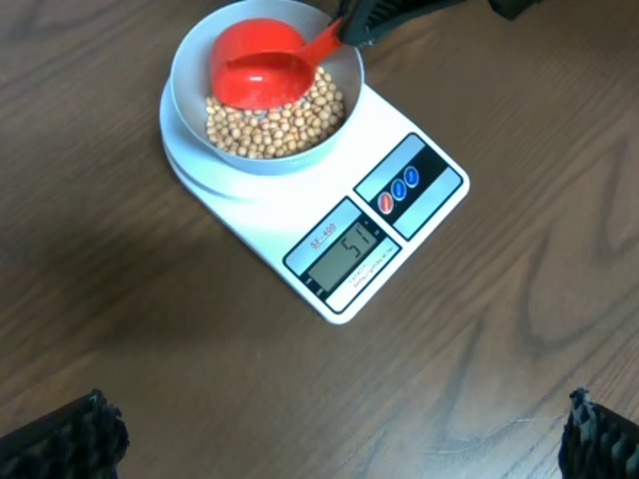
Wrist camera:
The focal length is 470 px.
Could you tell me the side and height adjustment to line the gripper up with the red scoop? Answer in a sentence.

Shift it 5.0 cm to the left and 5.5 cm up.

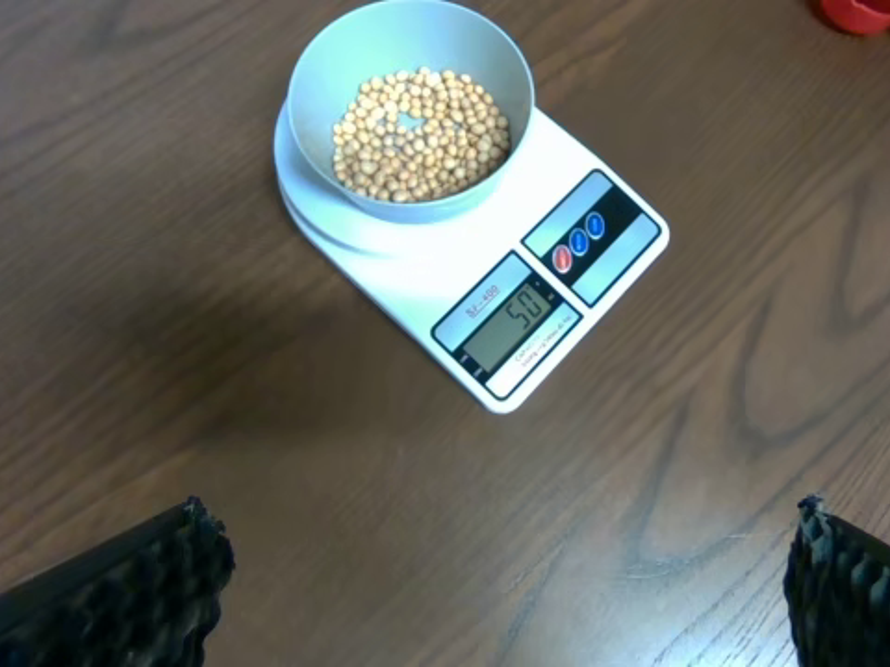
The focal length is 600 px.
Could you tell me the side and height adjustment to line the gripper up with the bowl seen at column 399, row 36? Answer in a sentence.

Shift it 6.1 cm to the left and 7.4 cm up.

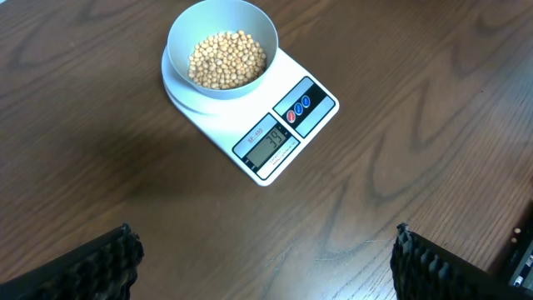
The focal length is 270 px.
Could you tell me the side and height adjustment to line the gripper up with the bowl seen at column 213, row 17? Answer in a sentence.

Shift it 6.5 cm to the left and 7.3 cm up.

